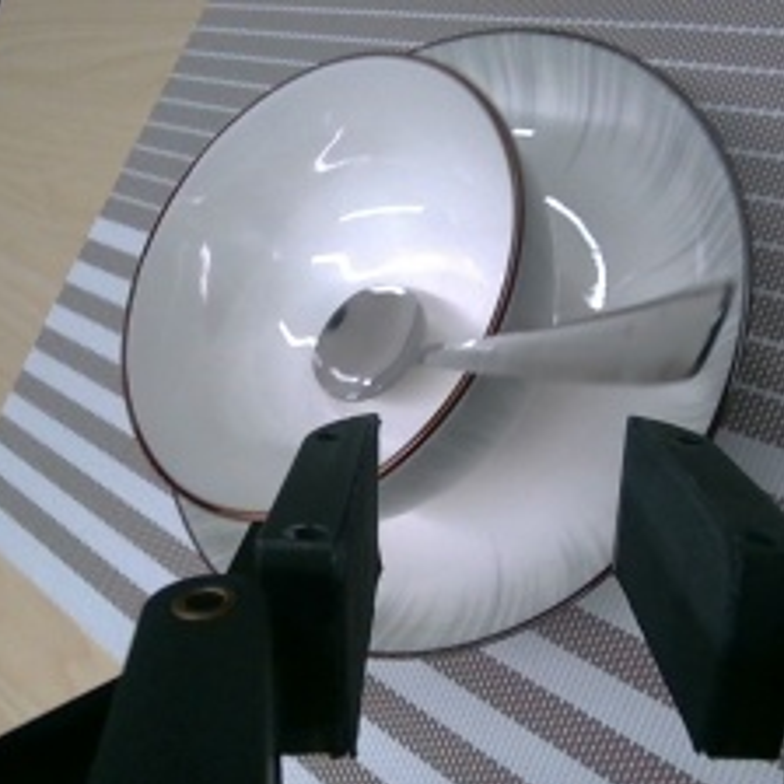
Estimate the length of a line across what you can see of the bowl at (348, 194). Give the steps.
Real span ~ 11.3 cm
Edges: (201, 506), (441, 67)
Span in pixels = sqrt((441 - 201)**2 + (506 - 67)**2) = 500 px
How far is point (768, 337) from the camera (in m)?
0.194
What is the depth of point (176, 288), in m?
0.207
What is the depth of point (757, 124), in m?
0.211
